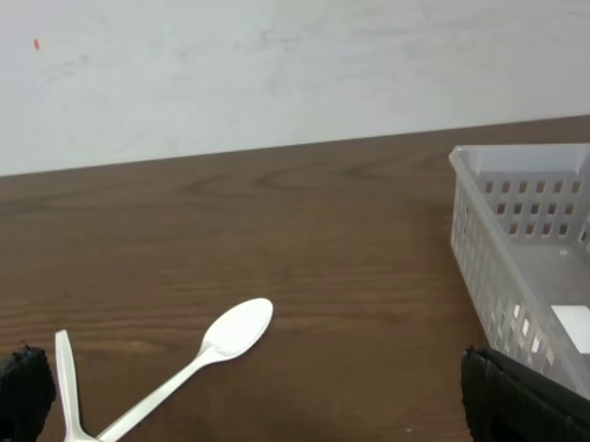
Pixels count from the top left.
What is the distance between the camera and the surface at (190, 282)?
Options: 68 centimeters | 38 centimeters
38 centimeters
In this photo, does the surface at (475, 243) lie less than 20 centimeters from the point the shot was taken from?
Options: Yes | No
No
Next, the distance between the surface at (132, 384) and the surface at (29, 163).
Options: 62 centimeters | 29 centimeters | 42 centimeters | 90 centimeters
42 centimeters
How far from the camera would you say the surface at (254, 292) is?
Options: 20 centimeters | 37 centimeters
37 centimeters
